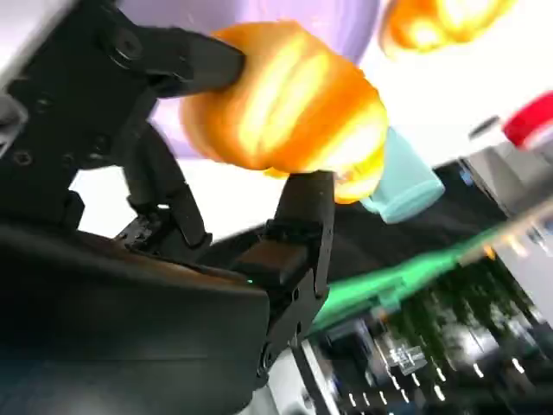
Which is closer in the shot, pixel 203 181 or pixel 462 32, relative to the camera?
pixel 462 32

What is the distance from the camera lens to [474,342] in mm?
3687

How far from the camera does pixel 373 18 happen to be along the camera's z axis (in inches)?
9.28

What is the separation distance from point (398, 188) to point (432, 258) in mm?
625

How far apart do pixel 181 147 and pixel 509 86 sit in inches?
17.90

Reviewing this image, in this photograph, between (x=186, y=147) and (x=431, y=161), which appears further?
(x=431, y=161)

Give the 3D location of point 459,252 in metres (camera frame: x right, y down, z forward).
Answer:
(0.535, 0.121, 0.988)

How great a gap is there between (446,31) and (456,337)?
4261 mm

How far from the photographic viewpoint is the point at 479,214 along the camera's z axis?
37.36 inches

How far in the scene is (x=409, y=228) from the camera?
0.89 m

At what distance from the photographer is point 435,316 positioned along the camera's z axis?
12.622ft

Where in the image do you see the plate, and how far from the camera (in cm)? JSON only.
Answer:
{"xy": [346, 22], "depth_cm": 24.2}

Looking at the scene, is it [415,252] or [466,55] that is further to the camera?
[415,252]

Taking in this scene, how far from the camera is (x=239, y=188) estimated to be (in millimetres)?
387

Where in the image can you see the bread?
(285, 112)

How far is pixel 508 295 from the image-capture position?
3.37m

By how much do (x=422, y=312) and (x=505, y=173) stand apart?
102.25 inches

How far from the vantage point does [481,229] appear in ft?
3.07

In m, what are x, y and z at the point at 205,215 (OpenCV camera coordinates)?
(-0.085, 0.006, 0.405)
